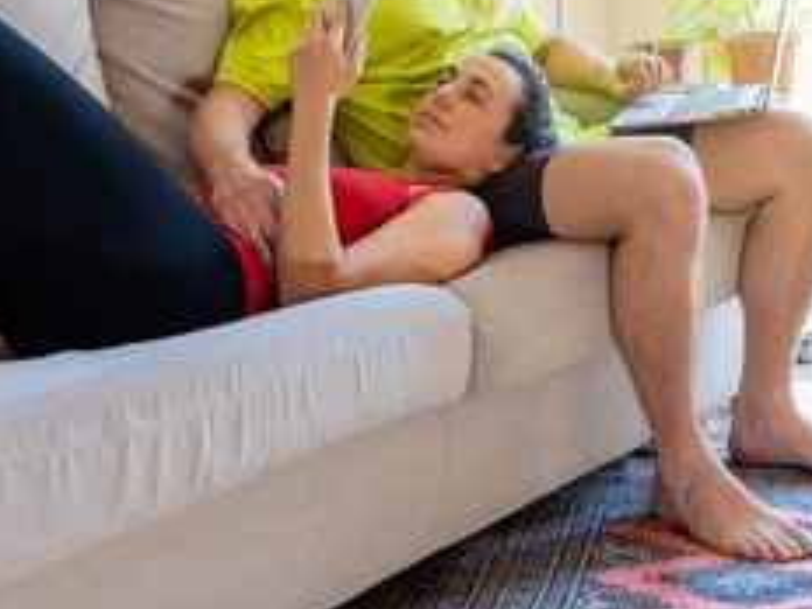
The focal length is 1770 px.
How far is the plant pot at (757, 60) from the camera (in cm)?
382.0
